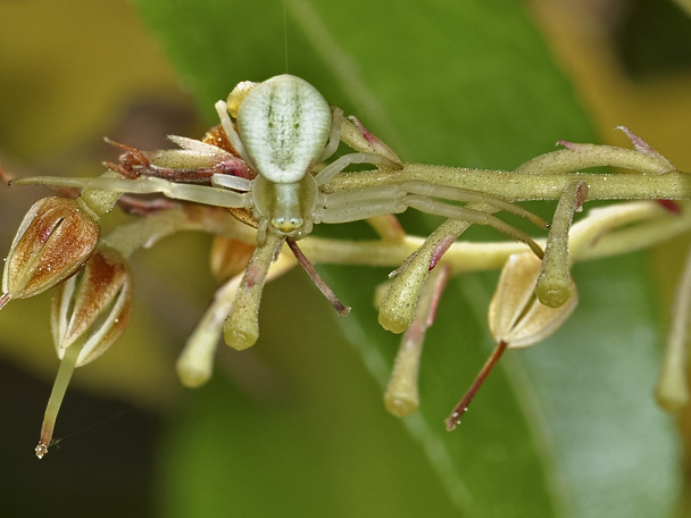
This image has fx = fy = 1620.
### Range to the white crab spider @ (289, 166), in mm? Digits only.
75

